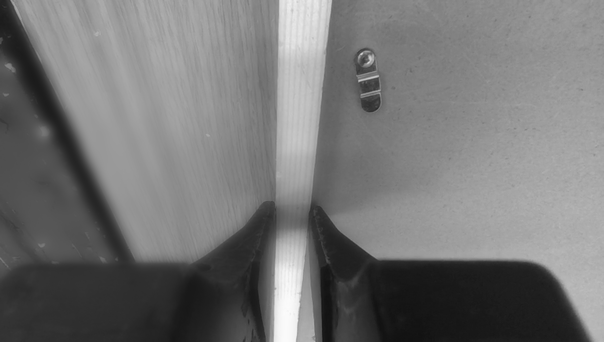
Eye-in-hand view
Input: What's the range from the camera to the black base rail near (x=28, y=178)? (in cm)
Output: 14.6
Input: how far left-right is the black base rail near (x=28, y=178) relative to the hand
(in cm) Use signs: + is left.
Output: 12.6
